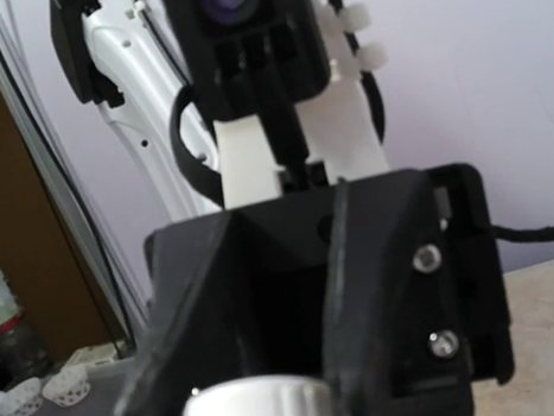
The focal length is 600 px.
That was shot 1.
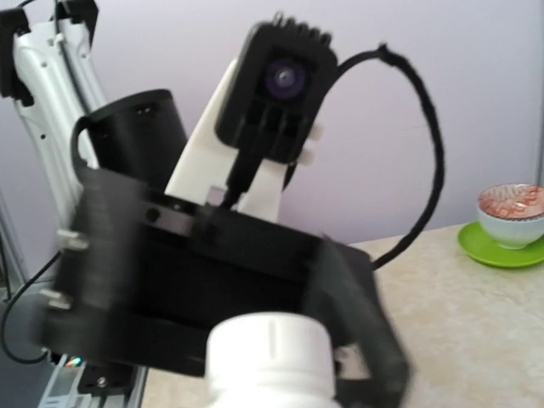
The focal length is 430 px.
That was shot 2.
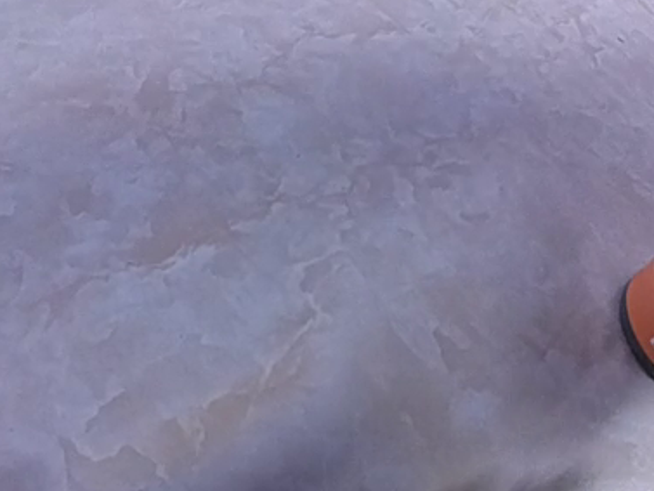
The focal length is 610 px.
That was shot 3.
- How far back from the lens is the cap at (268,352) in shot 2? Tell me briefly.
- It's roughly 0.086 m from the lens.
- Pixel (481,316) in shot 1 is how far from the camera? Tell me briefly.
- Roughly 0.161 m from the viewpoint.
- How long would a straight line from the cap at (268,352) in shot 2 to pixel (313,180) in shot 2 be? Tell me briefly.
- I'd say 0.660 m.
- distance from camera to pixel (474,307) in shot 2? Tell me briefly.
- 0.527 m from the camera.
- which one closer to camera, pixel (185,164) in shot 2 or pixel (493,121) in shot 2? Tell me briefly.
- Going with pixel (185,164) in shot 2.
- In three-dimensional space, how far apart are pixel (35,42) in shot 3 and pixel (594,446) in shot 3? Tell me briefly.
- I'd say 0.243 m.
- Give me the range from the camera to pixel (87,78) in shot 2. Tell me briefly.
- Roughly 0.329 m from the viewpoint.
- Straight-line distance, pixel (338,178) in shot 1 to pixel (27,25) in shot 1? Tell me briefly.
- It's about 0.661 m.
